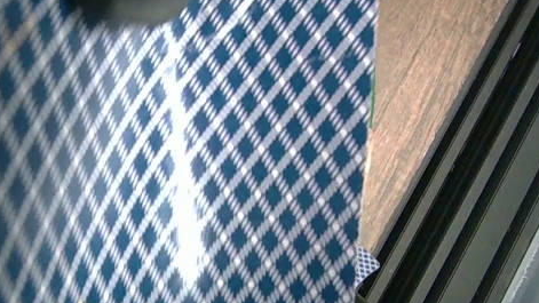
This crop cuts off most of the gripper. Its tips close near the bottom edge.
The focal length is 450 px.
| gripper move toward the blue-checked playing card | Left 12 mm, then up 39 mm, then back 26 mm |
